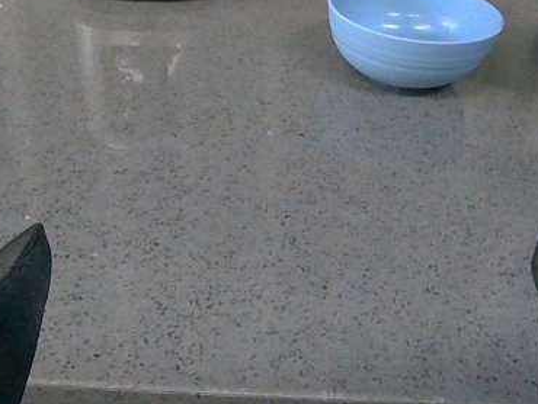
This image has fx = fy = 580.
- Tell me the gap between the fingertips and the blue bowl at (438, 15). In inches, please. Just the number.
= 17.4
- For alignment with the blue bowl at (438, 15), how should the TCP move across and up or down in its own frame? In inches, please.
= right: 6.6, then down: 3.8
